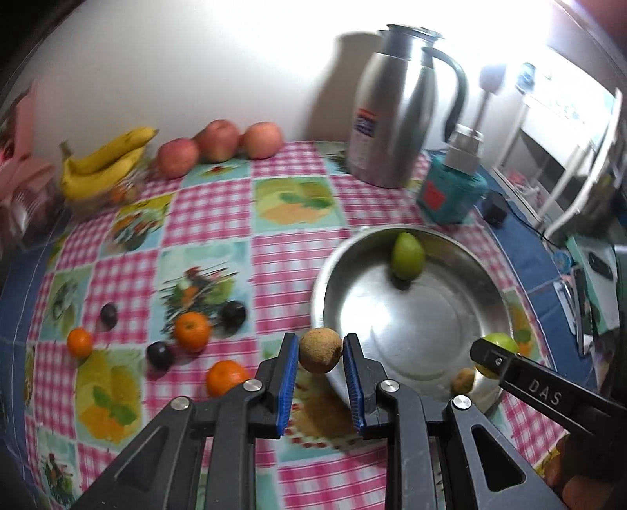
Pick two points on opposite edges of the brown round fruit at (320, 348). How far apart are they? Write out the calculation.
True size ≈ 2.5 cm
Edge pixels: (320, 327), (320, 374)
Size in the image = 374 - 327 = 47 px
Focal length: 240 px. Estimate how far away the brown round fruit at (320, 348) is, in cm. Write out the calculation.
Distance from the camera = focal length × true size / size in the image = 240 × 2.5 / 47 = 12.8 cm
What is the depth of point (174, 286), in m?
0.238
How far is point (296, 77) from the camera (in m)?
0.321
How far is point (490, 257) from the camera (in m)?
0.306
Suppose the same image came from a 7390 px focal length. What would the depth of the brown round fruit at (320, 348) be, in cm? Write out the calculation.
Distance from the camera = focal length × true size / size in the image = 7390 × 2.5 / 47 = 393.1 cm
